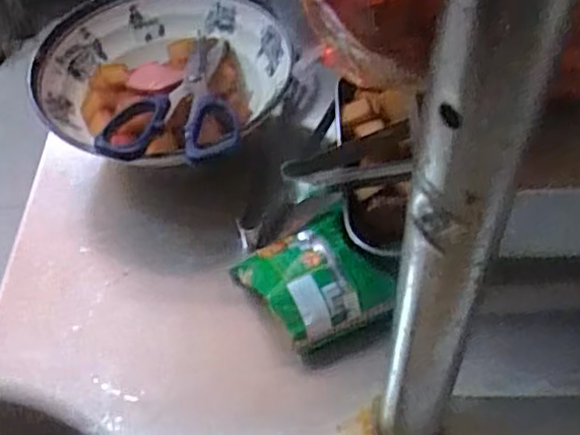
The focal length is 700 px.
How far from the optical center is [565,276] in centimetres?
53.2

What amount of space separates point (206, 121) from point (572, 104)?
0.30m

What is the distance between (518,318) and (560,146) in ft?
1.00

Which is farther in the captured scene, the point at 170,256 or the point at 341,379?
the point at 170,256

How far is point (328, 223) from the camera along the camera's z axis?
0.49 metres

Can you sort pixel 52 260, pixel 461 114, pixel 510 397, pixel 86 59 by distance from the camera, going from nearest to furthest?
pixel 461 114 → pixel 510 397 → pixel 52 260 → pixel 86 59

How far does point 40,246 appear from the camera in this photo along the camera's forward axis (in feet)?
1.77

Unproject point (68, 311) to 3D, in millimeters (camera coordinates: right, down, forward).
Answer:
(-156, 66, 489)

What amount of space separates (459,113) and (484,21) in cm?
3.2

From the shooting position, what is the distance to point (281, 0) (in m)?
0.59

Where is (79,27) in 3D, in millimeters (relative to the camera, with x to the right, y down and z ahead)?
(-177, -159, 586)

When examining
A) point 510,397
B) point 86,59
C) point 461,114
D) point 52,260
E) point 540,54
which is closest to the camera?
point 540,54

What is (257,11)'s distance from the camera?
0.60 meters

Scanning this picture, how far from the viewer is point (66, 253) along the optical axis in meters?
0.53

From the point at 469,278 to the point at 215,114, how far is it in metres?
0.28

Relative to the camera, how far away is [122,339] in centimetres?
48.1

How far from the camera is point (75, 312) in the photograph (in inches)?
19.25

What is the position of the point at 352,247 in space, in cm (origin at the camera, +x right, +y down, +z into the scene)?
(4.3, 2.0, 47.0)

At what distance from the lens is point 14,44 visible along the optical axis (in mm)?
1928

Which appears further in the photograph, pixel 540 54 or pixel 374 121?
pixel 374 121

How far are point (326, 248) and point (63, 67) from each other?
276mm

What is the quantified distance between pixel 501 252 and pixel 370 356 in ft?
0.75

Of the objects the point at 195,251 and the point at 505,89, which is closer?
the point at 505,89
